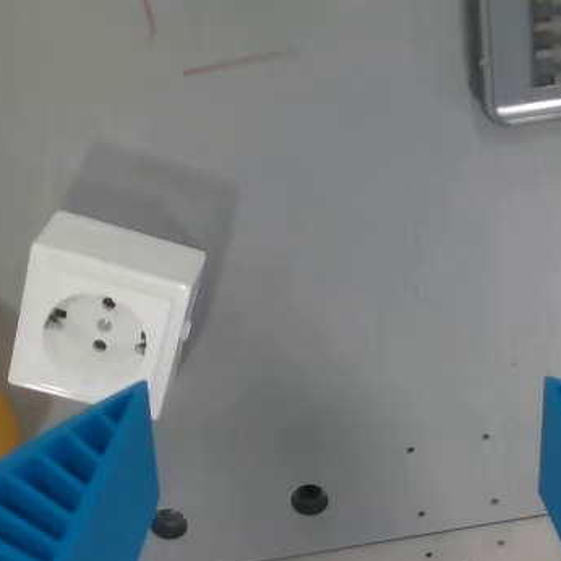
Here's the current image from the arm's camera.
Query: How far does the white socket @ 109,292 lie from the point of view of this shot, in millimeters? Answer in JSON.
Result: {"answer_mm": 374}
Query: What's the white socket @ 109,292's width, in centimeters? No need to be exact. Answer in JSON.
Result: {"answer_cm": 6}
